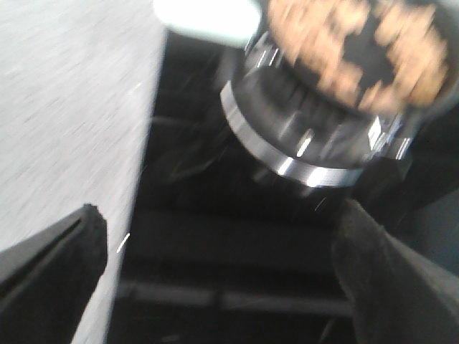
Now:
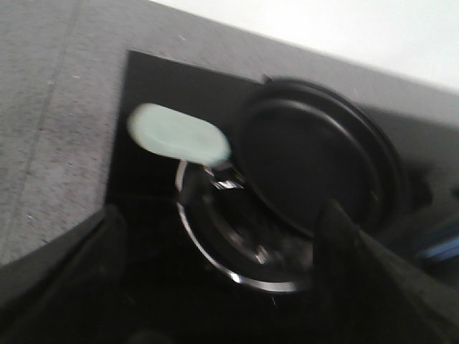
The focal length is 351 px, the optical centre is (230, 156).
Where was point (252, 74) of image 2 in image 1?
out of view
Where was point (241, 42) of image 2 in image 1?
out of view
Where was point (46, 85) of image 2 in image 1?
out of view
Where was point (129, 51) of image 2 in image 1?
out of view
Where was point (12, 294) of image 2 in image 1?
on the gripper
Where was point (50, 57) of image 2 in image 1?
out of view
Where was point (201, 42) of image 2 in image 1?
out of view
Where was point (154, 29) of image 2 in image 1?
out of view
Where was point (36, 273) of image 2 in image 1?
on the gripper
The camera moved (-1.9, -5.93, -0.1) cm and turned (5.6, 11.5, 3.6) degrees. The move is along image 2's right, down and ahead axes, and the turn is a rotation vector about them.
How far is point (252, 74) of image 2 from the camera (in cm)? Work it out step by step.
Match in image 1: out of view, so can't triangulate
Depth ~ 46.9 cm
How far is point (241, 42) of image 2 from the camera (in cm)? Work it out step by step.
Match in image 1: out of view, so can't triangulate
Depth ~ 50.0 cm
